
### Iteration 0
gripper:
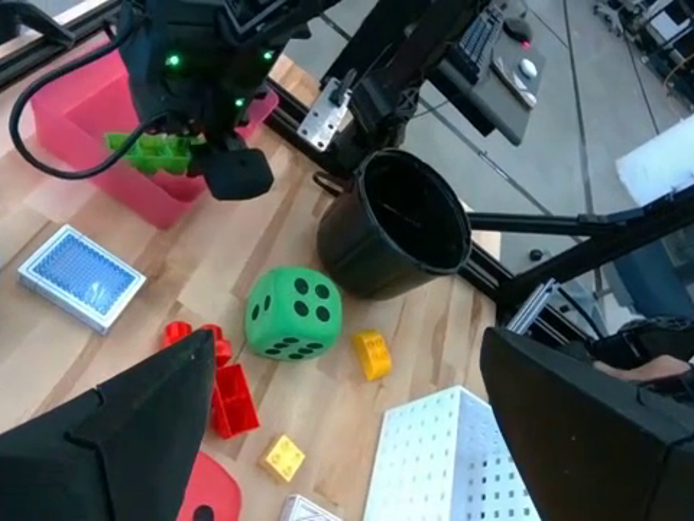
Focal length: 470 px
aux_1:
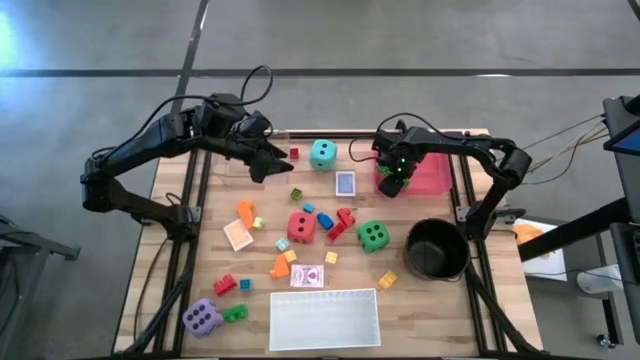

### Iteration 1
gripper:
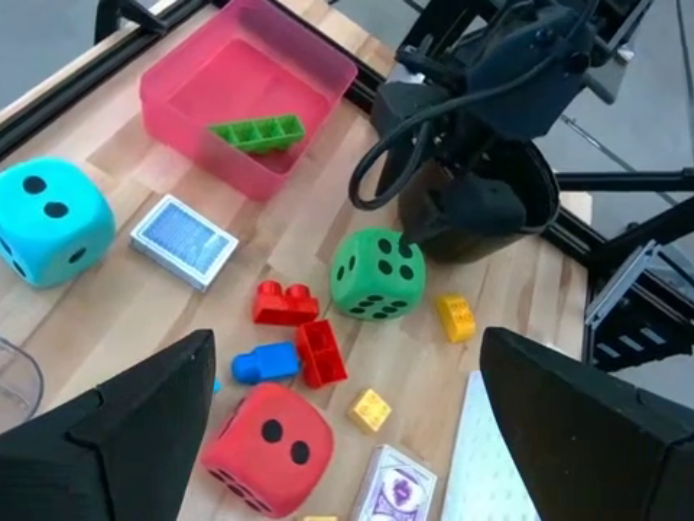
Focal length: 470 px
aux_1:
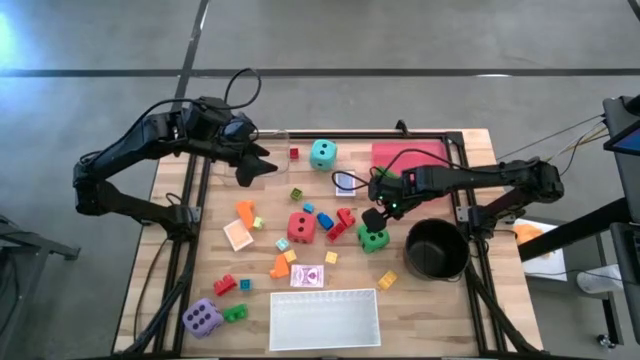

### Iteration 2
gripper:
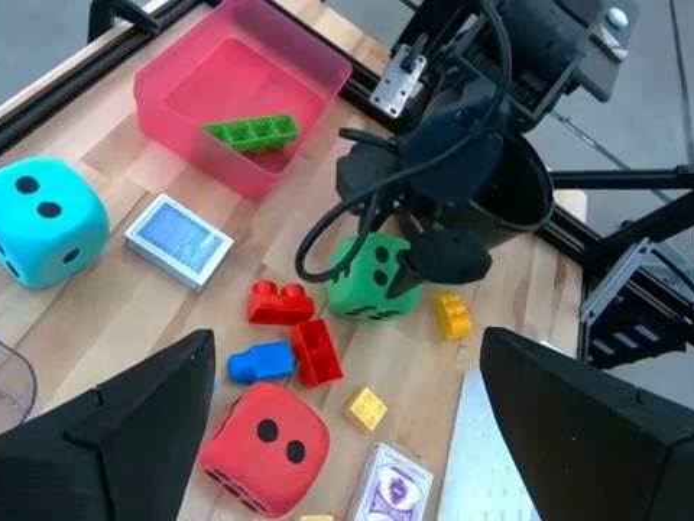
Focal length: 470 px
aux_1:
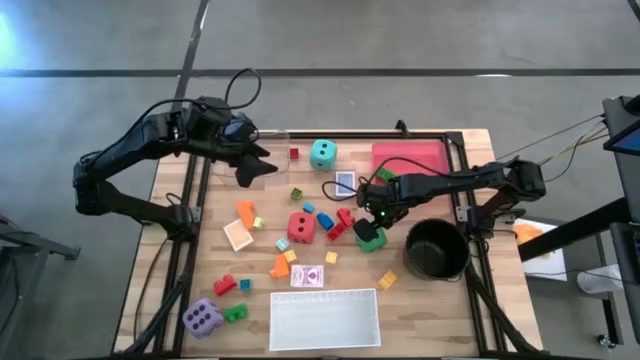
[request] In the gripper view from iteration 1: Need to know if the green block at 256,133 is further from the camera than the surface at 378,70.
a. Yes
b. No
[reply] b
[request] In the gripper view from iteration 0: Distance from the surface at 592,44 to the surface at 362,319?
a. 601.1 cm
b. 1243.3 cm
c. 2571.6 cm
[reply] a
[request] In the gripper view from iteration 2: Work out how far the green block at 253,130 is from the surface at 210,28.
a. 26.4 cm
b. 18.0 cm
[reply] b
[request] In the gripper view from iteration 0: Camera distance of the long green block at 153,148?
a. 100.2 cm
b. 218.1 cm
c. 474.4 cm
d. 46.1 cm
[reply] d
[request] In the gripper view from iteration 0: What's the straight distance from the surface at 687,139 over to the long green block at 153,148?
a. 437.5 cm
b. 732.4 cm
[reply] a
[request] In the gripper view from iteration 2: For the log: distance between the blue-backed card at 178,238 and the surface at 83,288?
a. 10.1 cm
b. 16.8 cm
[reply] a
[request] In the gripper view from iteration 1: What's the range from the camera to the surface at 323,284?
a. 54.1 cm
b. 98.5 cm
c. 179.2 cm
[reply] a
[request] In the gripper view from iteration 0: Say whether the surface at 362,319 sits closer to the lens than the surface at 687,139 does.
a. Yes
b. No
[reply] a
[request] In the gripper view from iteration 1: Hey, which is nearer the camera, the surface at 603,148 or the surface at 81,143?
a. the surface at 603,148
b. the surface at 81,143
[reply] b
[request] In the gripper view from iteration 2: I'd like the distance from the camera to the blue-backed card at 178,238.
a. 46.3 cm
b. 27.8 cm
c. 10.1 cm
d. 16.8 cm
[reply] a
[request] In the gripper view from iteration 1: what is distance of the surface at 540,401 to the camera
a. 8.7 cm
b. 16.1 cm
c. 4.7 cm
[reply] a
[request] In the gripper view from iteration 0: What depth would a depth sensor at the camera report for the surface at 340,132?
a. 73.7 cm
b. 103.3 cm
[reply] a
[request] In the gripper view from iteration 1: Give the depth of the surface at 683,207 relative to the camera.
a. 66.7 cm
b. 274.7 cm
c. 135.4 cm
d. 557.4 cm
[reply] a
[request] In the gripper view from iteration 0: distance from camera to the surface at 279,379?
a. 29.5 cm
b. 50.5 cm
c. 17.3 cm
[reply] b
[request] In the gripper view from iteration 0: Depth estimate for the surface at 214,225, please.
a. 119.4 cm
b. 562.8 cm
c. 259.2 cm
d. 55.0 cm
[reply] d
